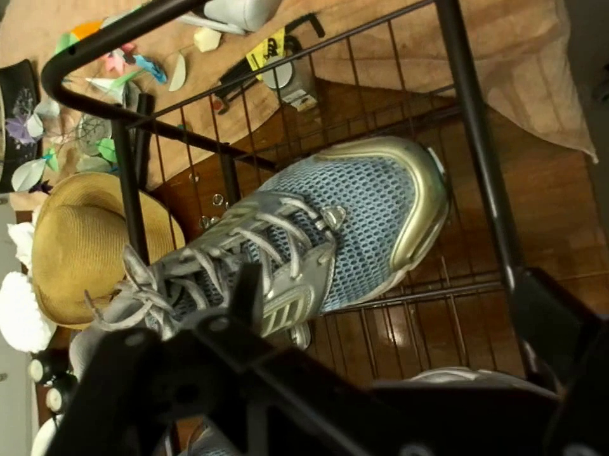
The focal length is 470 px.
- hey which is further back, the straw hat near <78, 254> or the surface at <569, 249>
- the straw hat near <78, 254>
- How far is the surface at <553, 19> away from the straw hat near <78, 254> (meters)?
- 0.709 meters
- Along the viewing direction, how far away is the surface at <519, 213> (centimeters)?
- 56.4 centimeters
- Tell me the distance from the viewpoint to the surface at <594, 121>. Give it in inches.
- 45.9 inches
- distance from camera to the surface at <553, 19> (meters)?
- 0.547 meters
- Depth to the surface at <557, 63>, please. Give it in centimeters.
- 53.7 centimeters
